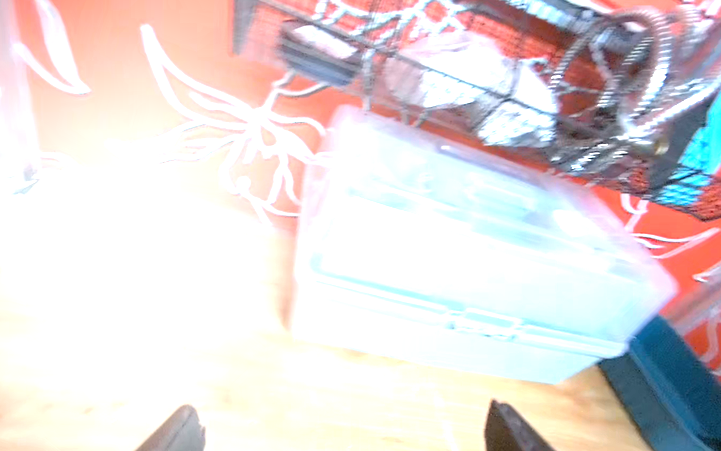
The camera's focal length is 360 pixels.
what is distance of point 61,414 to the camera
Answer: The z-distance from the camera to point 61,414 is 29.5 centimetres.
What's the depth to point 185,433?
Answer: In camera coordinates, point 185,433 has a depth of 8.5 centimetres.
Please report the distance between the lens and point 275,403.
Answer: Measured from the camera, point 275,403 is 36.8 centimetres away.
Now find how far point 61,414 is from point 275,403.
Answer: Point 275,403 and point 61,414 are 18.5 centimetres apart.
